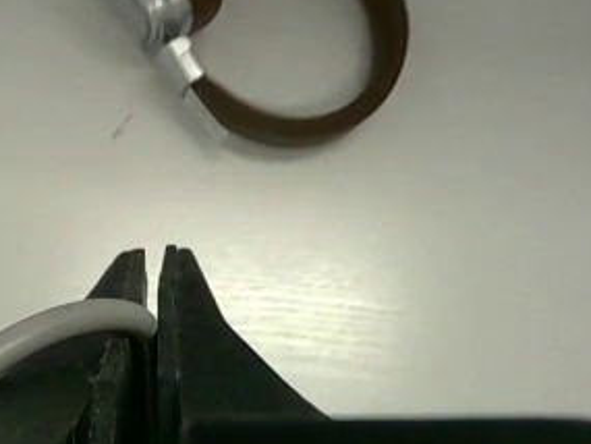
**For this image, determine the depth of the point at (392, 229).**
Roughly 480 mm from the viewpoint.

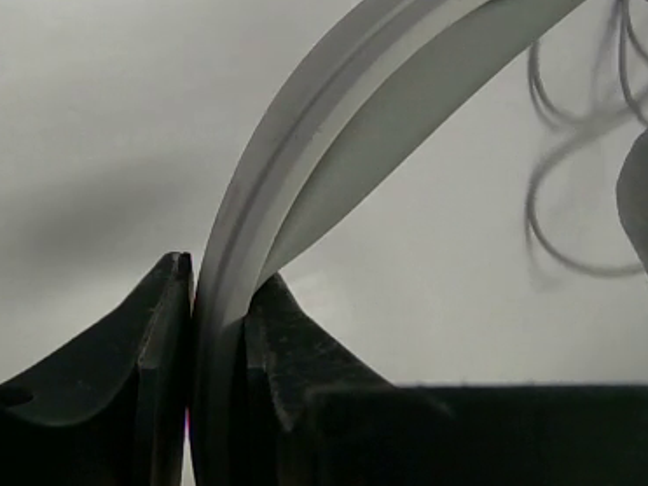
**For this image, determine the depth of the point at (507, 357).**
Roughly 438 mm from the viewpoint.

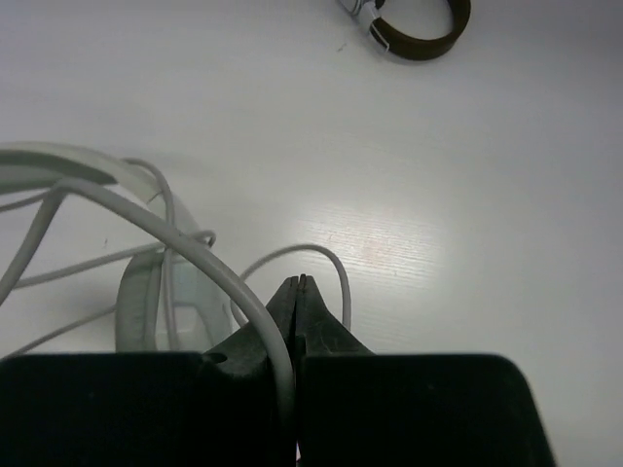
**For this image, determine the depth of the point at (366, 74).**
Roughly 504 mm from the viewpoint.

